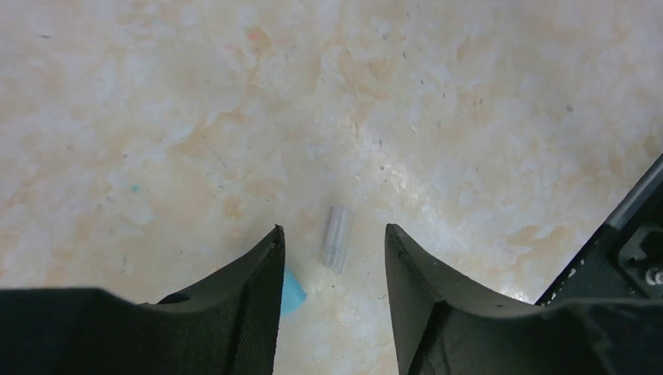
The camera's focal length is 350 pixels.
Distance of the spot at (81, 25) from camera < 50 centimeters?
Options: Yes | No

Yes

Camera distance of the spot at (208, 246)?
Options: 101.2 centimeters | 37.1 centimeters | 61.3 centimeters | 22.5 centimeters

22.5 centimeters

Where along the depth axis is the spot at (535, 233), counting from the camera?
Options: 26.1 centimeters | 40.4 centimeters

26.1 centimeters

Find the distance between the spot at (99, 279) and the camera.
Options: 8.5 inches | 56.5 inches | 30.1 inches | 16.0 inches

8.5 inches

